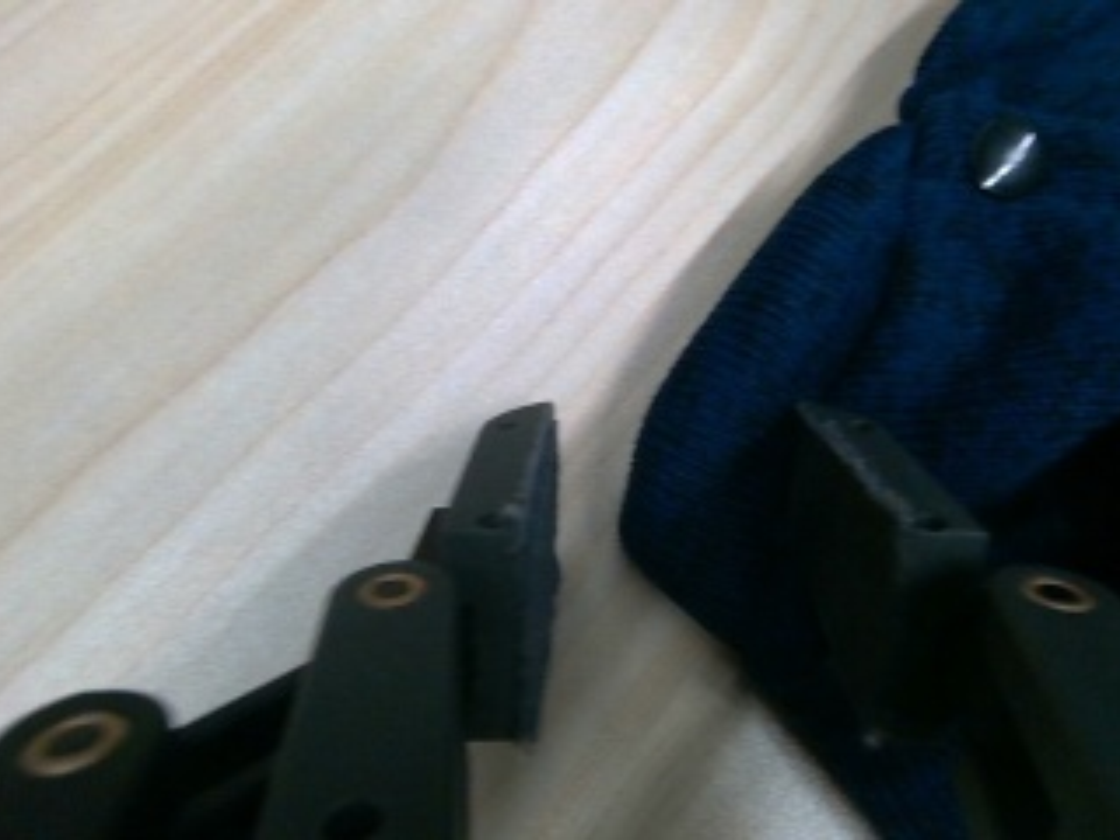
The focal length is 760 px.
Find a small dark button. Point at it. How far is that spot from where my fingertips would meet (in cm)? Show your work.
Where the fingertips would meet: pixel (678, 463), depth ~ 11.2 cm
Small dark button: pixel (1009, 155), depth ~ 9.7 cm
Ahead = object depth - fingertip depth = 9.7 - 11.2 = -1.5 cm
Right of the fingertips ~ 4.1 cm
Down from the fingertips ~ -4.1 cm
Straight-line distance = sqrt(ahead**2 + right**2 + down**2) = sqrt((-1.5)**2 + 4.1**2 + (-4.1)**2) = 6.0 cm
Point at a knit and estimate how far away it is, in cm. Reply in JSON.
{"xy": [988, 330], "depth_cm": 9.2}
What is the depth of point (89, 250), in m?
0.12
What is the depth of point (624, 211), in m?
0.13
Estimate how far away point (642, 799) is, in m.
0.10
